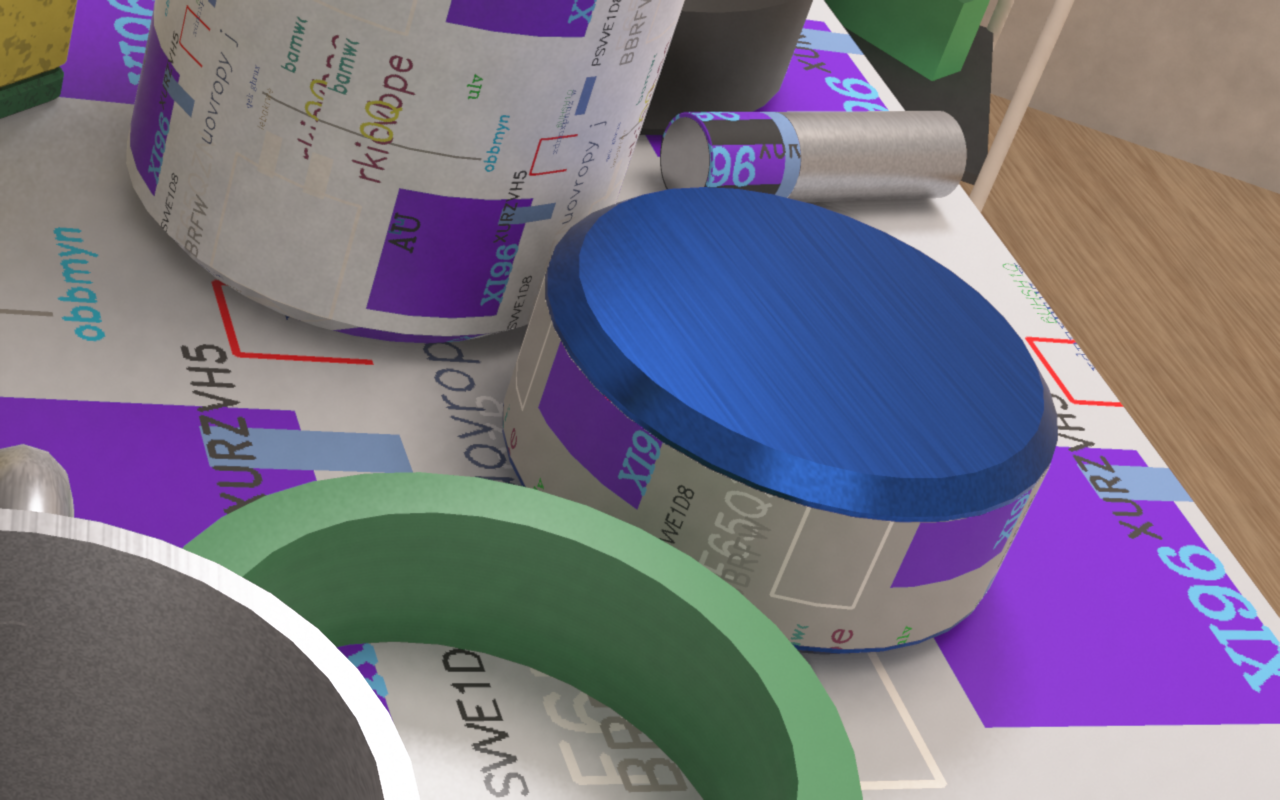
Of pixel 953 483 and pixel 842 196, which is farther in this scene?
pixel 842 196

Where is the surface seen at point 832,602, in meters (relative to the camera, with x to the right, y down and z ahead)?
(0.028, 0.030, 0.344)

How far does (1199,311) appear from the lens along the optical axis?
7.956ft

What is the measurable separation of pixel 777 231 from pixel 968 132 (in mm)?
1413

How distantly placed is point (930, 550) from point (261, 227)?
11.9 centimetres

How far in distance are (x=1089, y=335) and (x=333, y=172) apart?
6.590ft

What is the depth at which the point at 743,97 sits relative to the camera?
484mm

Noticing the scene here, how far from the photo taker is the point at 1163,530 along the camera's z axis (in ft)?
1.357

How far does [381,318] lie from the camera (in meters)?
0.379

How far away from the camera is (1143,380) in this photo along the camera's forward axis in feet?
7.445

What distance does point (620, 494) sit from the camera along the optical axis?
1.126 ft

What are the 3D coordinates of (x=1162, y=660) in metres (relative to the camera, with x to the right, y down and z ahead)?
(0.086, 0.043, 0.381)

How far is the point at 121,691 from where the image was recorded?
0.219m

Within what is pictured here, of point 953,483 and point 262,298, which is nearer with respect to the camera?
point 953,483

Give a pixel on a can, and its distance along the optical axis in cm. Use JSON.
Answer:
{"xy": [784, 409], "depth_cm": 34.3}

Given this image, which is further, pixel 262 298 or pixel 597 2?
pixel 262 298

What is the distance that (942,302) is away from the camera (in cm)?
38.3

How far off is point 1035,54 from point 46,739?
4.908ft
